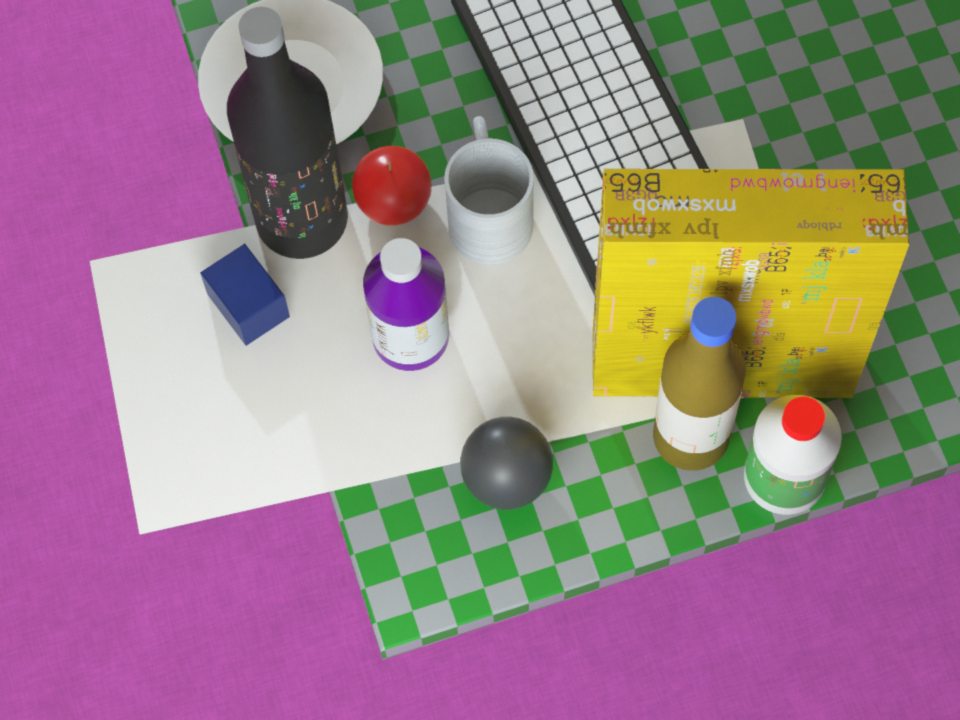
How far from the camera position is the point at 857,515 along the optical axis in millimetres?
2676

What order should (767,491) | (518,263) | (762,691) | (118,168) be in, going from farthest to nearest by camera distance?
(118,168), (762,691), (518,263), (767,491)

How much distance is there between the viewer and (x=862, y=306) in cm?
158.0

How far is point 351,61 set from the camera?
1.861 m

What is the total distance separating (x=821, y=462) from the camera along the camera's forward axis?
1627mm

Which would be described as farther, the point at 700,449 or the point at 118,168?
the point at 118,168

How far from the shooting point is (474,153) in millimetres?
1754

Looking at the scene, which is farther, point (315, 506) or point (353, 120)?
point (315, 506)

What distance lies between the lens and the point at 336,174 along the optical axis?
5.652ft

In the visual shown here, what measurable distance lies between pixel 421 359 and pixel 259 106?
0.257m

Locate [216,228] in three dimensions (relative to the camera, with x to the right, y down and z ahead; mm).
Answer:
(-336, -168, 2839)

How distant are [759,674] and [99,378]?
0.885m

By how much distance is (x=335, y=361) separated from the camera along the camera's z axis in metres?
1.766

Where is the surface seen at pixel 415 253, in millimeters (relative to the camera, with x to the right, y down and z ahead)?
(-47, -78, 1638)

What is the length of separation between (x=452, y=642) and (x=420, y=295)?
1.041 meters

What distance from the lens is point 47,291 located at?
2810mm

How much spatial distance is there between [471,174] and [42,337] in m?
1.145

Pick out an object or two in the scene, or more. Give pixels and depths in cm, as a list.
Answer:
- bottle (791, 454): 162.1 cm
- box (752, 255): 150.4 cm
